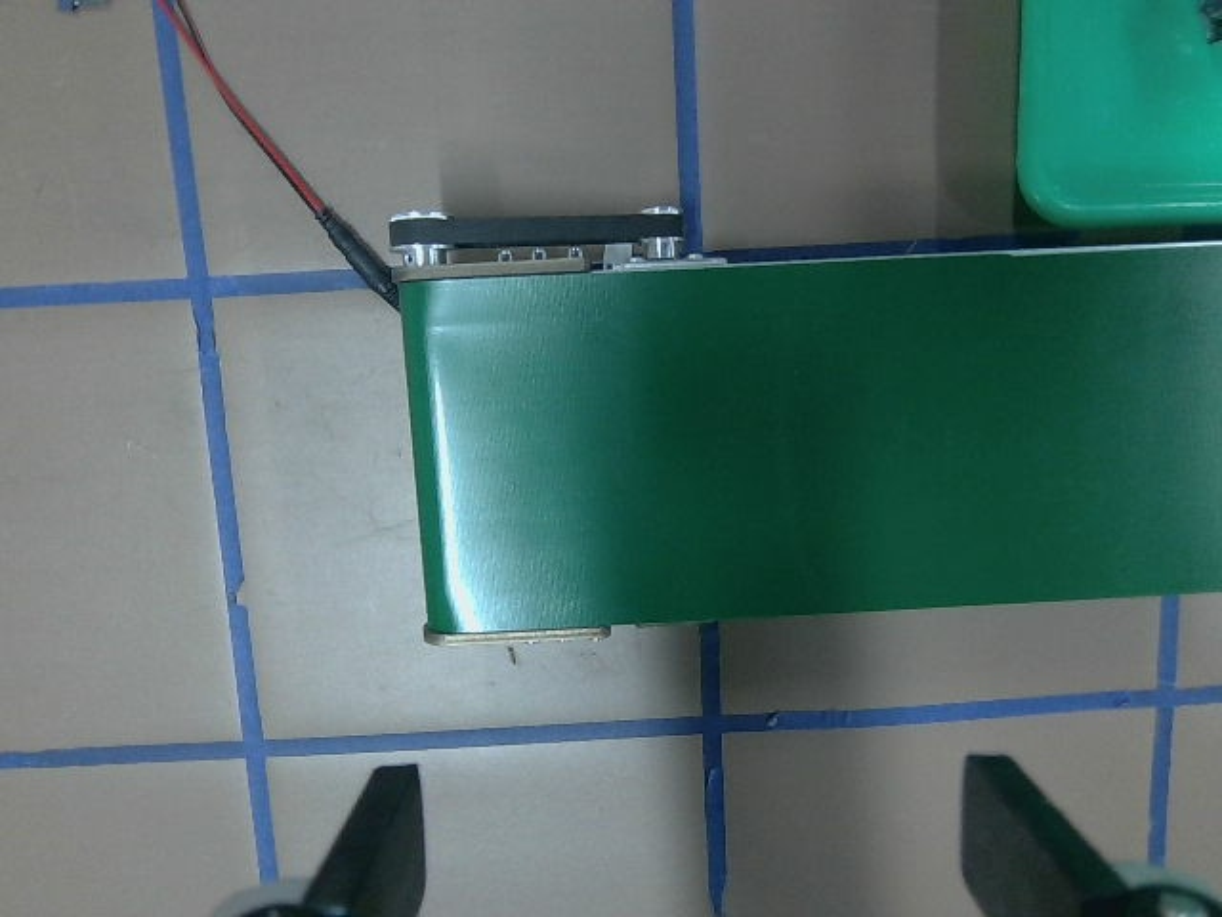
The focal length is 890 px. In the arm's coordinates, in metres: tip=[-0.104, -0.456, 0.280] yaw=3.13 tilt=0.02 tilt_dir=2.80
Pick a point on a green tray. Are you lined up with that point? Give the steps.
Green tray: pixel (1117, 75)
Spot straight below the gripper: (639, 538)
Offset right in the picture ~ 0.230 m
Offset up in the picture ~ 0.200 m
Picture right, in the arm's axes = (cos(yaw), sin(yaw)) = (cos(3.13), sin(3.13)) = (-1.000, 0.012)
Picture up, in the arm's axes = (-sin(yaw), cos(yaw)) = (-0.012, -1.000)
Move = offset right * picture right + offset up * picture up = 0.230 * (-1.000, 0.012) + 0.200 * (-0.012, -1.000) = (-0.232, -0.197) m
Target = tip + move = (-0.104, -0.456) + (-0.232, -0.197) = (-0.336, -0.653) m
Distance to move = sqrt((-0.232)**2 + (-0.197)**2) = 0.304 m
Lined up (within 0.02 m)? 0.304 >= 0.02, so no
